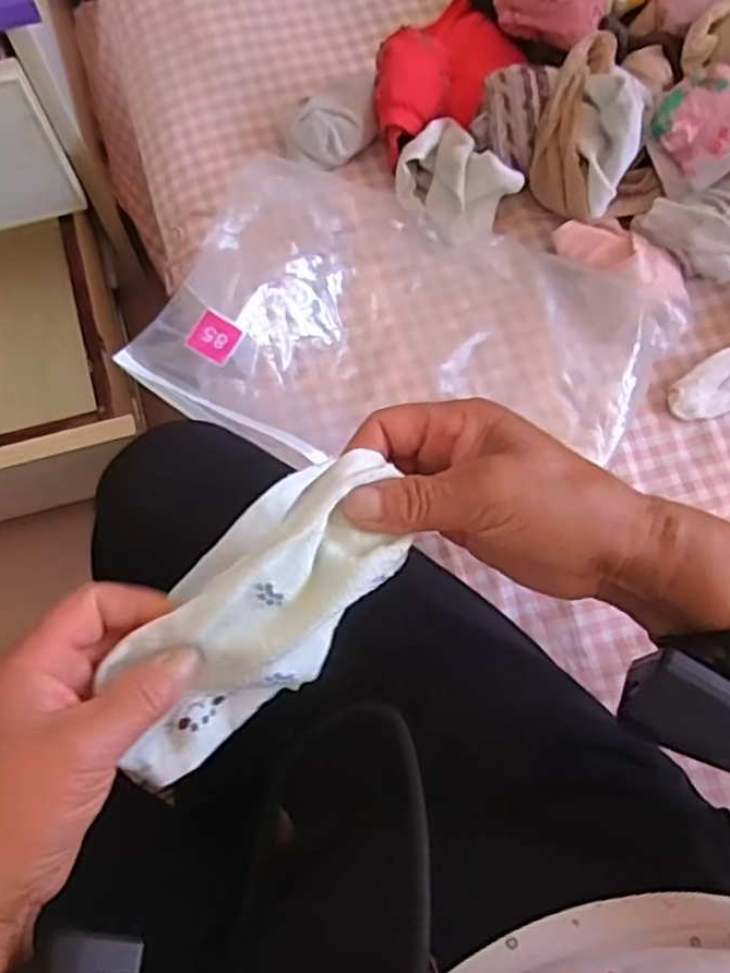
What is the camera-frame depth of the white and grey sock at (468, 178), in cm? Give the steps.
Opposite edges: (404, 145), (496, 213)
Real size across the line of sight ≈ 8.8 cm
Size in pixels = sqrt((496 - 404)^2 + (213 - 145)^2) = 114 px
Focal length ≈ 710 px
Distance = focal length * real size / size in pixels = 710 * 8.8 / 114 = 54.8 cm
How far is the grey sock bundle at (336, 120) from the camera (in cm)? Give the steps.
Opposite edges: (285, 151), (374, 94)
Real size across the line of sight ≈ 8.5 cm
Size in pixels = sqrt((374 - 285)^2 + (151 - 94)^2) = 106 px
Distance = focal length * real size / size in pixels = 710 * 8.5 / 106 = 56.9 cm
